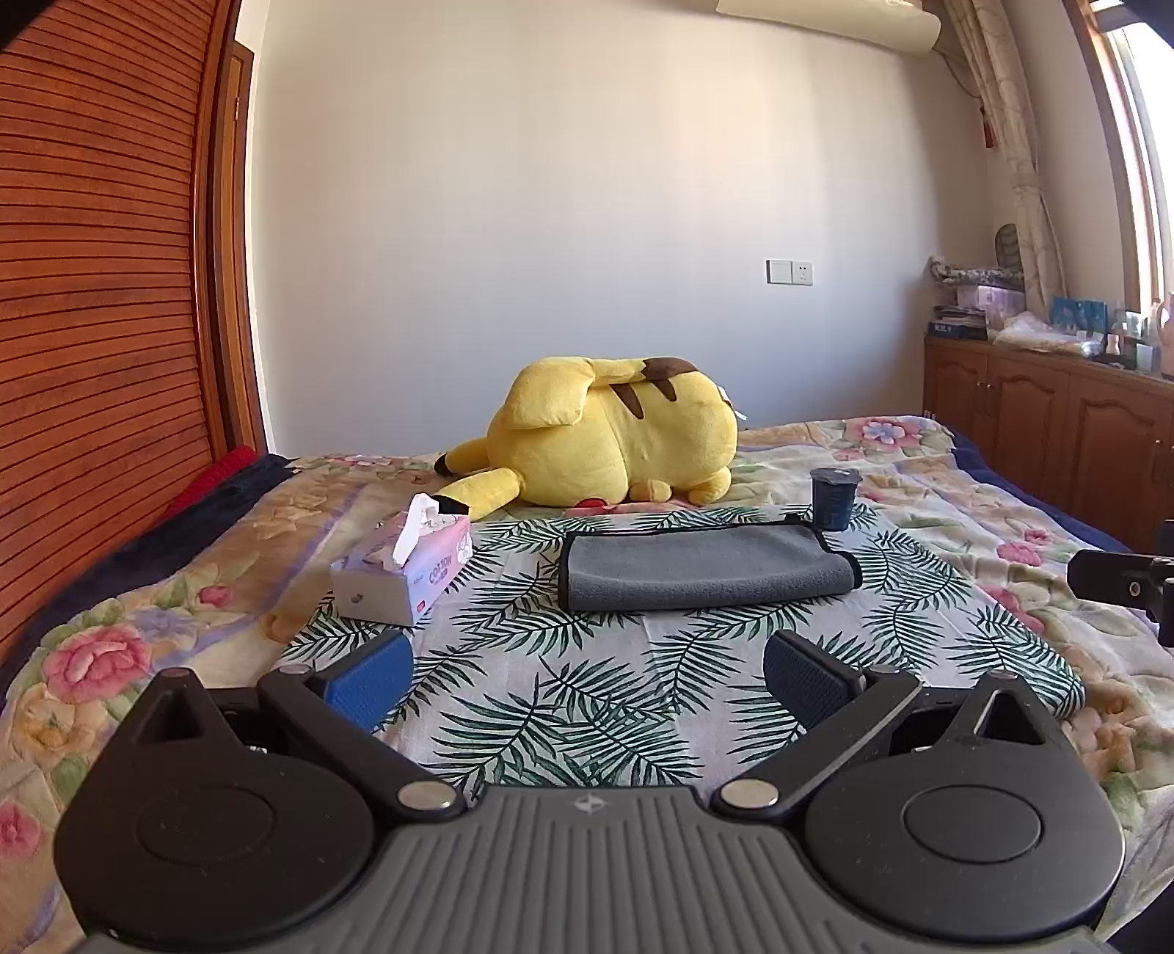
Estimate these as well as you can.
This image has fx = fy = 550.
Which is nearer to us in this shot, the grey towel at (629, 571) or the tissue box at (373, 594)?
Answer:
the tissue box
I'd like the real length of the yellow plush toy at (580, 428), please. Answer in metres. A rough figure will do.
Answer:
around 0.43 m
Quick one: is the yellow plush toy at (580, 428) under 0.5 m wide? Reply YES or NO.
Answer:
YES
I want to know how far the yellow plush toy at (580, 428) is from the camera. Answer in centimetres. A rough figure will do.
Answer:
around 76 cm
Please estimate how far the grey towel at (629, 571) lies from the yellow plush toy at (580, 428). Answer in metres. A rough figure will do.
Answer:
around 0.29 m
